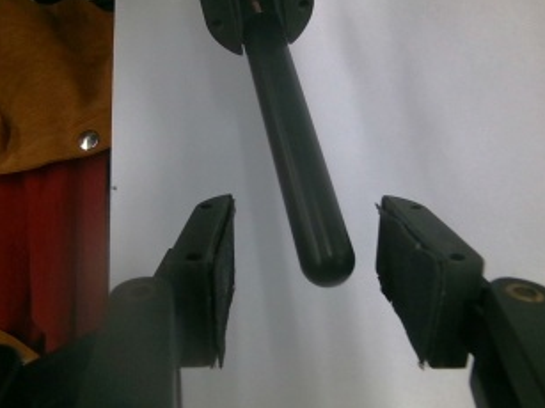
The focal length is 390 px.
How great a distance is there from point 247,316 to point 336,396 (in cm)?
5.0

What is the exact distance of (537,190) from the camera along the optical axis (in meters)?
0.158

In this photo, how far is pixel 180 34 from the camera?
194 mm

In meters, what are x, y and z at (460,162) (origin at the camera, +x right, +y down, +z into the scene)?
(0.081, -0.018, 0.165)

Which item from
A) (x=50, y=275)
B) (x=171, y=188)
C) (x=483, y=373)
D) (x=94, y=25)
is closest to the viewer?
(x=483, y=373)

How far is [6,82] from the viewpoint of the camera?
0.855 ft

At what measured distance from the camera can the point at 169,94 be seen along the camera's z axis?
0.626 ft

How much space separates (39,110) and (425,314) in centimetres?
27.2

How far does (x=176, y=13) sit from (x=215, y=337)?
176 millimetres

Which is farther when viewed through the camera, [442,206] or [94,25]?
[94,25]

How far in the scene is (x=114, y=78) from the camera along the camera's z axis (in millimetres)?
197

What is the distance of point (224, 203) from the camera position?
98 mm

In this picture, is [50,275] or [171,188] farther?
[50,275]

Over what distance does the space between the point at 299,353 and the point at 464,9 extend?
17.0cm

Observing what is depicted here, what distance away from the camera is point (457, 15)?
17.2 centimetres

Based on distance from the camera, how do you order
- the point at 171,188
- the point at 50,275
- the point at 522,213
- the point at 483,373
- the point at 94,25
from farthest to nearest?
the point at 94,25, the point at 50,275, the point at 171,188, the point at 522,213, the point at 483,373

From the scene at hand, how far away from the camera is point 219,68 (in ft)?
0.617

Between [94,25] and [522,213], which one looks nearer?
[522,213]

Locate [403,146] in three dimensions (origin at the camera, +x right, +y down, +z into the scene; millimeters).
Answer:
(58, -25, 170)

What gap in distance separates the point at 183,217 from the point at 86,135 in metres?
0.116

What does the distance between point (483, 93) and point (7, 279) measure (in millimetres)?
279

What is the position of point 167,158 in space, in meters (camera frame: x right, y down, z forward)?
(-0.051, -0.022, 0.187)

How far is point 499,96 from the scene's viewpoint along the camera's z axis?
0.165m
